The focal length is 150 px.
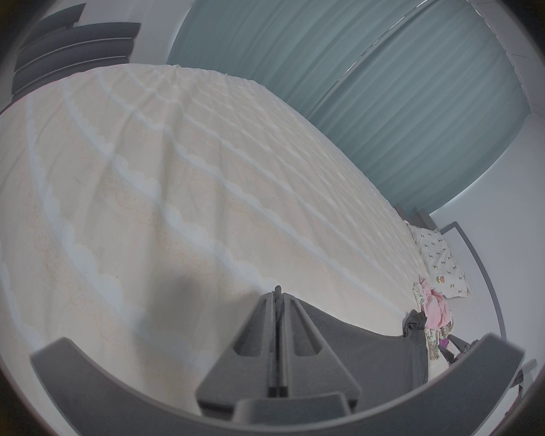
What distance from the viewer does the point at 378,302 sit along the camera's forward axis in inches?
8.75

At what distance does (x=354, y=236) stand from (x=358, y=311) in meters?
0.155

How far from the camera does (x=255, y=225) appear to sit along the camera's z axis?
16.4 centimetres

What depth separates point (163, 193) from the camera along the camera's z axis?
0.390 feet

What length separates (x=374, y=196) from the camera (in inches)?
28.94

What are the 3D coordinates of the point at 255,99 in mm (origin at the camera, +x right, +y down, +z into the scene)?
(-66, -450, 494)

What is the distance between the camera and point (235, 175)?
0.189 meters

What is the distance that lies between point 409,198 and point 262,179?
178.9 cm

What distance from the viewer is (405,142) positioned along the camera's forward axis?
96.8cm

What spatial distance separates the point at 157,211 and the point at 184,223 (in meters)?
0.025

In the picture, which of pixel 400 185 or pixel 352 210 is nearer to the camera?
pixel 352 210

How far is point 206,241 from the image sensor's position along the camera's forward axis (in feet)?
0.402

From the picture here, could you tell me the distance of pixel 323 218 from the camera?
25.7cm

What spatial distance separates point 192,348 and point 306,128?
81.0 cm

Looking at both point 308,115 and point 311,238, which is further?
point 308,115

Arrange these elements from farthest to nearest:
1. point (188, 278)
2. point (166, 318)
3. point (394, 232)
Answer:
point (394, 232)
point (188, 278)
point (166, 318)

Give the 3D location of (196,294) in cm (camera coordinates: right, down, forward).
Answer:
(-5.4, 5.5, 9.7)

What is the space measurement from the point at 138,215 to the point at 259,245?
0.110 meters

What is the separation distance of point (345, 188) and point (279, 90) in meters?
1.153

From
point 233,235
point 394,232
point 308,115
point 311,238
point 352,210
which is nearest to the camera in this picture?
point 233,235

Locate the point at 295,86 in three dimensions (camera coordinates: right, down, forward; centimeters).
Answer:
(18.0, -106.1, 99.6)

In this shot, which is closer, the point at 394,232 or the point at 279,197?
the point at 279,197

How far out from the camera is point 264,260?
0.147 meters
